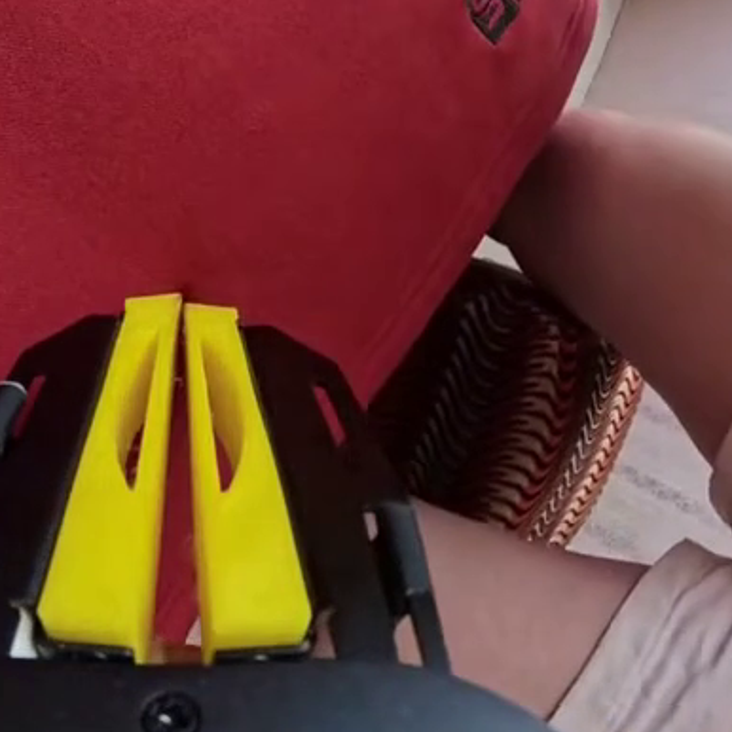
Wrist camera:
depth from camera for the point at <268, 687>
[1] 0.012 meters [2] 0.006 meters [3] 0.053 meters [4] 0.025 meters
[3]
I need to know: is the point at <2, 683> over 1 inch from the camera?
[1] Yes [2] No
[1]
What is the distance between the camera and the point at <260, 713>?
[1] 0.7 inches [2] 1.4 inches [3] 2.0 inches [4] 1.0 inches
[3]
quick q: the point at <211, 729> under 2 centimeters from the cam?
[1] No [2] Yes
[1]
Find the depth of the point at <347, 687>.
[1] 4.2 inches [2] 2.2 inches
[2]
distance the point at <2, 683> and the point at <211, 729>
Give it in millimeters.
23 millimeters.
